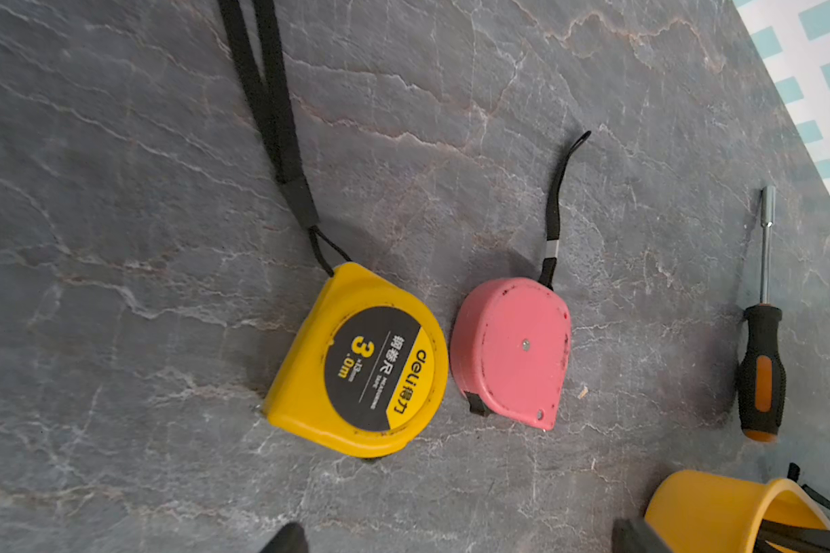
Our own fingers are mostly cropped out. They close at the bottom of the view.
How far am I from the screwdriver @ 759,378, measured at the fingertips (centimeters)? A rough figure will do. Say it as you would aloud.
thirty-three centimetres
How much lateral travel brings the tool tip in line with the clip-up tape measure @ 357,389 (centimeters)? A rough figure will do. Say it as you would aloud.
left: three centimetres
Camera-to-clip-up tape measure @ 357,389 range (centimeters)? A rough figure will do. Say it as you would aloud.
fifteen centimetres
